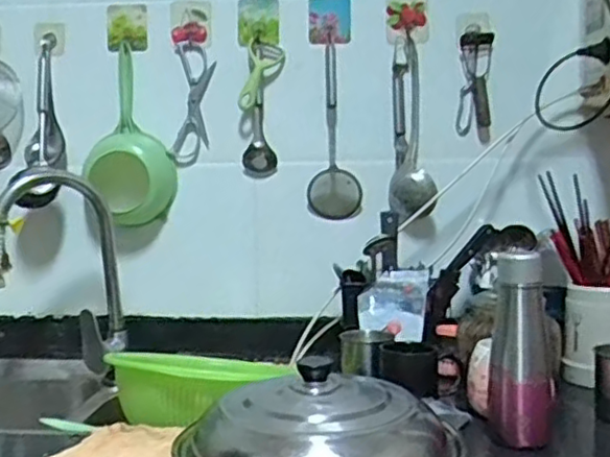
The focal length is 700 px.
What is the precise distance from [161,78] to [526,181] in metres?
0.657

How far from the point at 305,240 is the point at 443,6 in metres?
0.464

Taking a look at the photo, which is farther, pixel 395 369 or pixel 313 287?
pixel 313 287

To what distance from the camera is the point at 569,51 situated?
109.9 centimetres

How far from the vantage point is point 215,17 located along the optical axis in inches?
48.65

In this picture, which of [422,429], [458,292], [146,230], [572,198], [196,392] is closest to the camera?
[422,429]

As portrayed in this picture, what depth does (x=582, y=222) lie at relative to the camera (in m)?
1.047

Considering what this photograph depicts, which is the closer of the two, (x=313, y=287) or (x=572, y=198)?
(x=572, y=198)

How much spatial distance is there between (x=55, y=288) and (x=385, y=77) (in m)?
0.723

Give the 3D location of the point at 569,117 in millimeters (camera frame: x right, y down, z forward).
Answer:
(442, -186, 1189)

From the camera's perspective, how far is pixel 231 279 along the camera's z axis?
1322 mm

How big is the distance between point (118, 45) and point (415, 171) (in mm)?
579

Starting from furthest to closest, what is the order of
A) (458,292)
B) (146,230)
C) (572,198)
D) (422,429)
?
(146,230) > (458,292) > (572,198) > (422,429)

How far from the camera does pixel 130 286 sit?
1.309 metres

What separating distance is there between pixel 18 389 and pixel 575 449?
935 millimetres

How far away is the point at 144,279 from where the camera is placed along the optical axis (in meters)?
1.307

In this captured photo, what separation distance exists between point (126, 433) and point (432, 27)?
2.679 ft

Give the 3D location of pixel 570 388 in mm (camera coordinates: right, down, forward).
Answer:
(398, 240, 1068)

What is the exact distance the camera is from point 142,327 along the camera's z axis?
134.5 cm

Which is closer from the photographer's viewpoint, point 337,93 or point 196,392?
point 196,392

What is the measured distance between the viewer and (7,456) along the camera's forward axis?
4.260 ft

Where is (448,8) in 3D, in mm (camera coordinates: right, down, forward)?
(241, -370, 1193)

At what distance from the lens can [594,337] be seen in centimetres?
105.2
